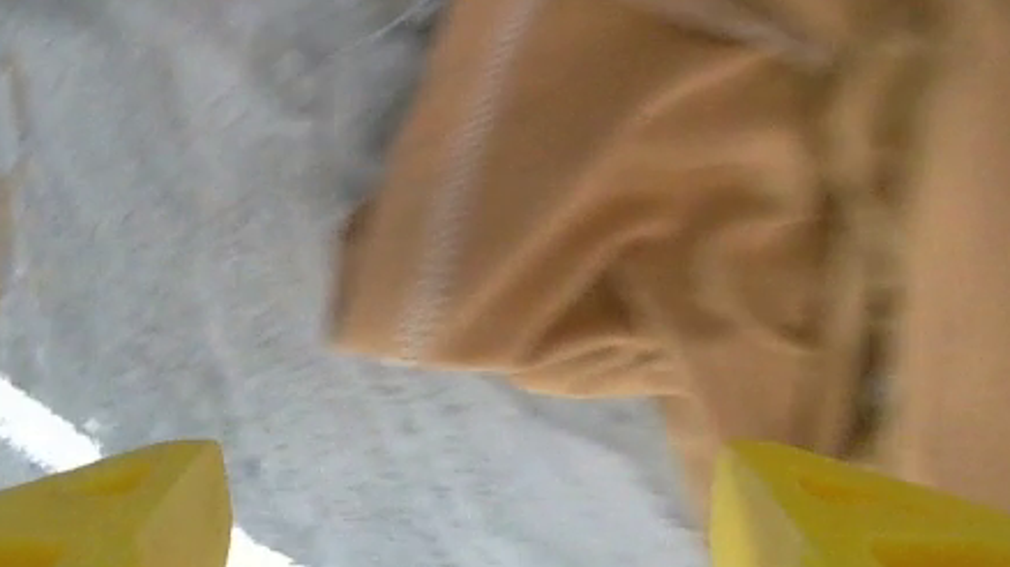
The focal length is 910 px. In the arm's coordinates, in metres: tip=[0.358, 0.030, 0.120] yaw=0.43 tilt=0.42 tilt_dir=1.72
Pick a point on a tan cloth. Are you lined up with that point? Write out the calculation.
Tan cloth: at (792, 144)
Where the gripper would land: (420, 325)
Gap right in the picture ≈ 0.073 m
Gap up in the picture ≈ 0.032 m
Picture right, in the arm's axes = (cos(yaw), sin(yaw)) = (cos(0.43), sin(0.43)) = (0.909, 0.417)
Picture up, in the arm's axes = (-sin(yaw), cos(yaw)) = (-0.417, 0.909)
Move = gap right · picture right + gap up · picture up = 0.073 · (0.909, 0.417) + 0.032 · (-0.417, 0.909) = (0.053, 0.060) m
Target = tip + move = (0.358, 0.030) + (0.053, 0.060) = (0.411, 0.090) m
Distance to move = √(0.053² + 0.060²) = 0.080 m
Lined up (within 0.02 m)? 0.080 ≥ 0.02, so no
